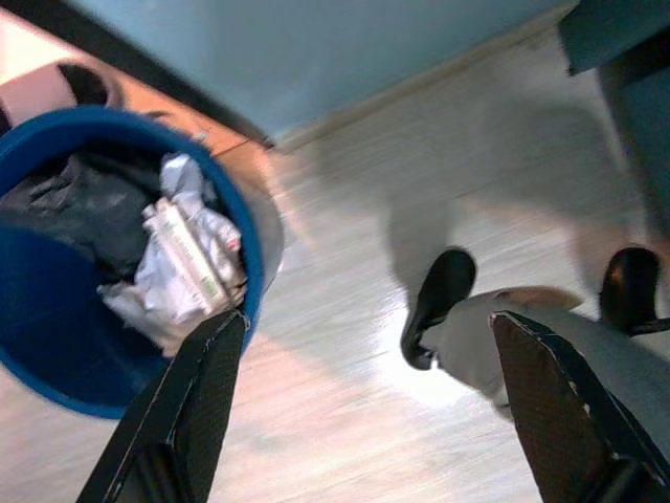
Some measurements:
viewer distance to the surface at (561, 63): 60 cm
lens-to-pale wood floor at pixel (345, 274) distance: 65 cm
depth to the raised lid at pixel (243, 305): can't see any raised lid
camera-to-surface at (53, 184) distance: 41 cm
